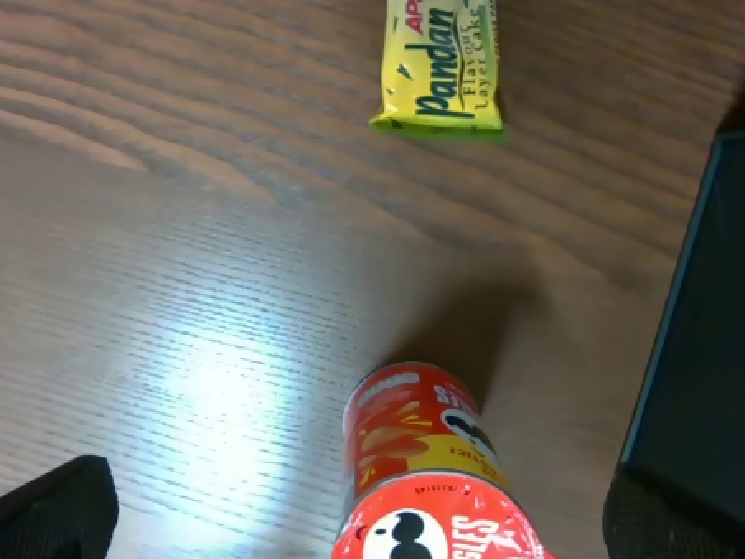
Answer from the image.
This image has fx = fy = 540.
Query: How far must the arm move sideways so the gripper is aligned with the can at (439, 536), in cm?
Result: Just about 2.8 cm right.
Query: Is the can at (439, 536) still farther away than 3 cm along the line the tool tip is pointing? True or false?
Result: True
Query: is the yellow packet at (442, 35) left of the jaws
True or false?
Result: False
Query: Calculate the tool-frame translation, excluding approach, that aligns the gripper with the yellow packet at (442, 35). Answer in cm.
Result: Shift 3.4 cm right and 7.2 cm up.
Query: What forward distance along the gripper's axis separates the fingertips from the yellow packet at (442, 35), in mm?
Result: Roughly 161 mm.
